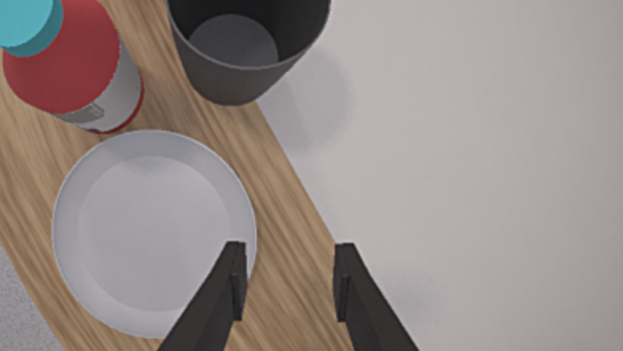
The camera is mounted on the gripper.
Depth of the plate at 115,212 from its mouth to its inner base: 0.009 m
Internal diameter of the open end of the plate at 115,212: 0.142 m
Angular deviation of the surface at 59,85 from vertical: 29°
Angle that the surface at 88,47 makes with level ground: 61°
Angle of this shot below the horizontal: 74°
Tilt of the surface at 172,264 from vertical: 90°
